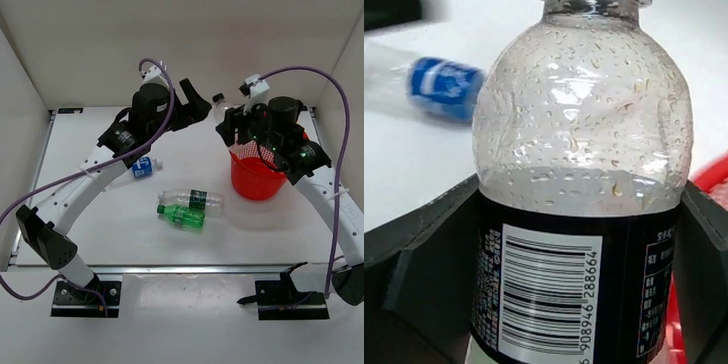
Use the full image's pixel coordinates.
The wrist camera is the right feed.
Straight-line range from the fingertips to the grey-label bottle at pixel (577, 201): 4 cm.
